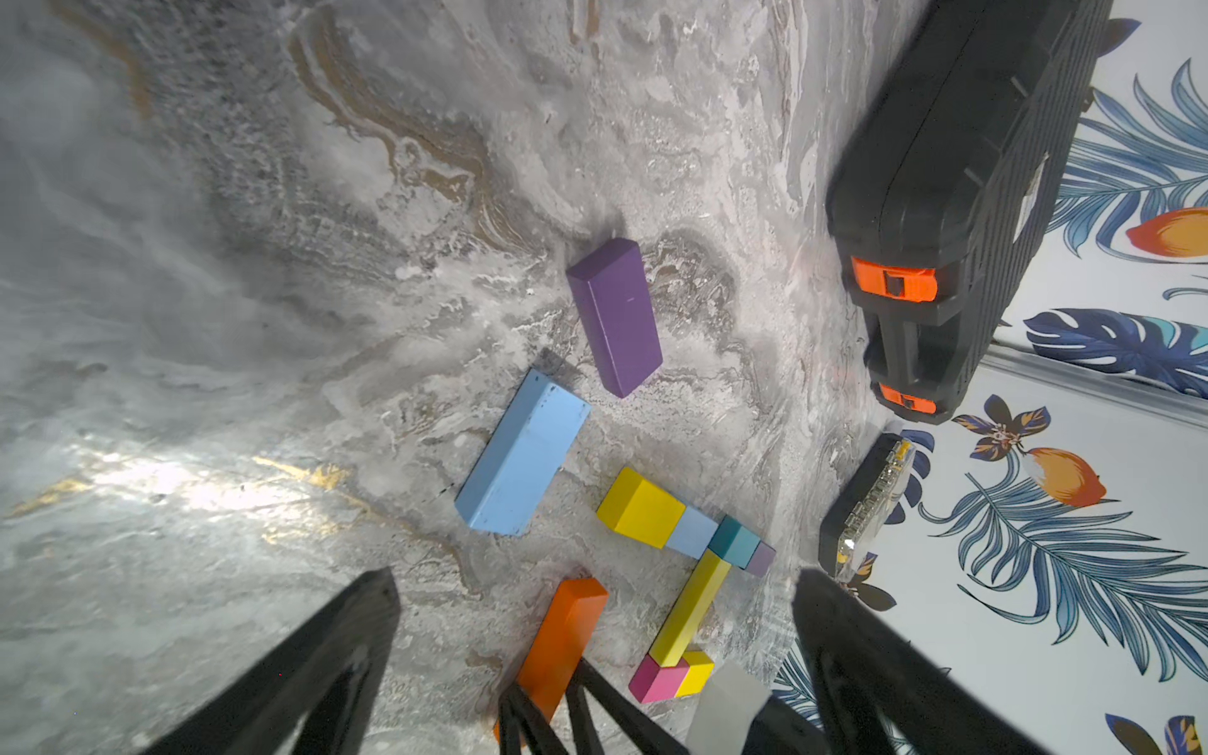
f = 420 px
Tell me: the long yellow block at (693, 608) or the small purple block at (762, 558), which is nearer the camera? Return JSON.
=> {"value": "long yellow block"}
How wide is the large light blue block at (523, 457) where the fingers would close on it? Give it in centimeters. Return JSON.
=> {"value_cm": 3.1}
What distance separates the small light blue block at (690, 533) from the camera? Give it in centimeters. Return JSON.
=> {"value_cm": 28.1}
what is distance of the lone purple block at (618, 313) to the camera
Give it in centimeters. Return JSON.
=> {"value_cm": 17.3}
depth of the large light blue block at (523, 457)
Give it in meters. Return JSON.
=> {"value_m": 0.166}
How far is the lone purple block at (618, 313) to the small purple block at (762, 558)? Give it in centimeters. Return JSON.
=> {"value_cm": 33.5}
